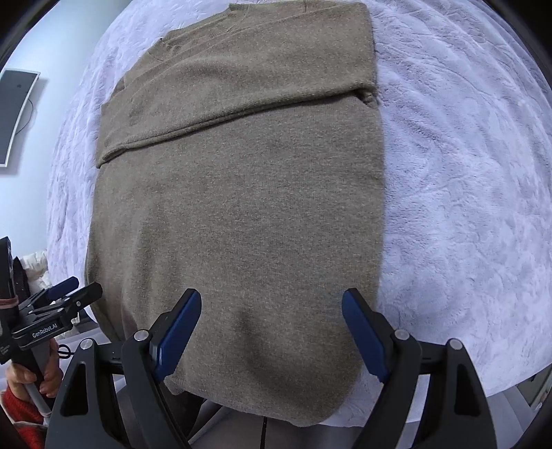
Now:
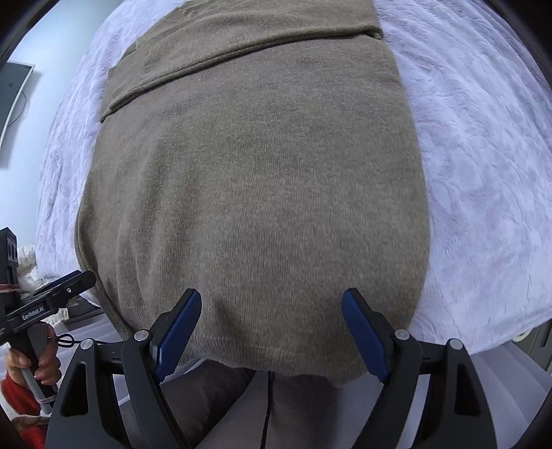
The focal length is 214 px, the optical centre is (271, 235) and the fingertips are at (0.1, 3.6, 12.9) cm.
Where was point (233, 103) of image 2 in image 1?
[203, 197]
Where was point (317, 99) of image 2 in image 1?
[281, 206]
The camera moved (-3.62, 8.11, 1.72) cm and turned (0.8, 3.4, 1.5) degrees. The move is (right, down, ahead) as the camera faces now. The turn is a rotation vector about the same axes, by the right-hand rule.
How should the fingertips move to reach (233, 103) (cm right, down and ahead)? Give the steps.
Match in image 1: (203, 197)
Lens distortion: too large to triangulate
Depth by eye: about 15.2 cm
Right of the camera: about -3.2 cm
Down from the camera: about -11.1 cm
From the fingertips = (right, down, depth) - fingertips = (-3.2, -11.1, 15.2) - (0.1, 3.6, 12.9) = (-3.3, -14.7, 2.3) cm
Would the fingertips close on that exact spot? no
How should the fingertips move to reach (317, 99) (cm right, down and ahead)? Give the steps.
Match in image 1: (281, 206)
Lens distortion: too large to triangulate
Depth by eye: about 13.0 cm
Right of the camera: about 3.4 cm
Down from the camera: about -9.9 cm
From the fingertips = (right, down, depth) - fingertips = (3.4, -9.9, 13.0) - (0.1, 3.6, 12.9) = (3.3, -13.5, 0.1) cm
Would the fingertips close on that exact spot? no
